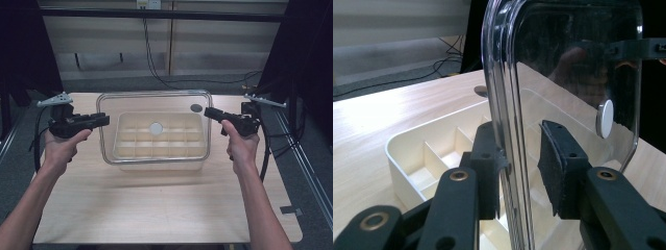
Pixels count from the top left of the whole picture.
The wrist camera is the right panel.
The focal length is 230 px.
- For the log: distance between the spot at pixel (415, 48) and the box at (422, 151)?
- The vector from the spot at pixel (415, 48) to the box at (422, 151) has a length of 170.4 centimetres.
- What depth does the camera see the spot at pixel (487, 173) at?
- The z-distance from the camera to the spot at pixel (487, 173) is 7.8 centimetres.
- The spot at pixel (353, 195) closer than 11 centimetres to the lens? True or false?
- False
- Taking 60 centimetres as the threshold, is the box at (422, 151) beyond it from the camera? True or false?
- False
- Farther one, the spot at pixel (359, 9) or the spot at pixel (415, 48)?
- When the spot at pixel (359, 9) and the spot at pixel (415, 48) are compared by camera distance, the farther is the spot at pixel (415, 48).
